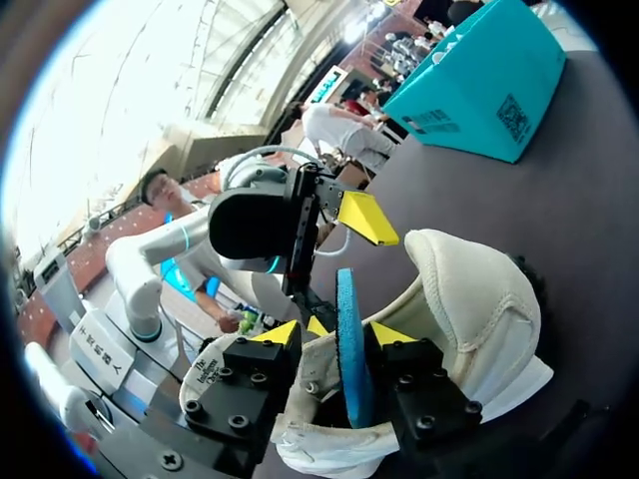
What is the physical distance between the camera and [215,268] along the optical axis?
2.753ft

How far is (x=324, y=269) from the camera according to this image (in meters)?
0.641

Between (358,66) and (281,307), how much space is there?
7.241 meters

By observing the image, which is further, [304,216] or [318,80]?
[318,80]

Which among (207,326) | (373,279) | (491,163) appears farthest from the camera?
(207,326)

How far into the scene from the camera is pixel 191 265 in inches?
32.00

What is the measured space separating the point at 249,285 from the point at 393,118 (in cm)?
81.3

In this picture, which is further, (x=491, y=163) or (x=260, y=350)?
(x=491, y=163)

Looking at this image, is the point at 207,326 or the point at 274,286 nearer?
the point at 274,286

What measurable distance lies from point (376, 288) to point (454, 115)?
0.272 meters

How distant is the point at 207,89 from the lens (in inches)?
143.51

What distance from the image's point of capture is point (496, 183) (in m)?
0.184

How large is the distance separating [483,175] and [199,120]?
21.742 feet

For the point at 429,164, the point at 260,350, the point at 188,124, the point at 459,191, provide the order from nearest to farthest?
the point at 260,350 < the point at 459,191 < the point at 429,164 < the point at 188,124

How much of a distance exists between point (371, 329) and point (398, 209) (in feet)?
1.126

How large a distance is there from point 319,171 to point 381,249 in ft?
0.777

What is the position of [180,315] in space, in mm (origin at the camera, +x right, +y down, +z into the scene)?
(-1882, 860, 1962)

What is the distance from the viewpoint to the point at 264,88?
499.1 cm

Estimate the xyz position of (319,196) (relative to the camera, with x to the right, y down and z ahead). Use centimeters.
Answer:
(-1.2, -3.9, 16.2)

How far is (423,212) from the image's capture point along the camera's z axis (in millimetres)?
313

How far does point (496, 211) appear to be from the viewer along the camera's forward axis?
6.70 inches

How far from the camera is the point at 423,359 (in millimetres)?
69

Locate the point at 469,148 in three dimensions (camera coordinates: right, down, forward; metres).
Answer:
(0.205, -0.147, 0.244)
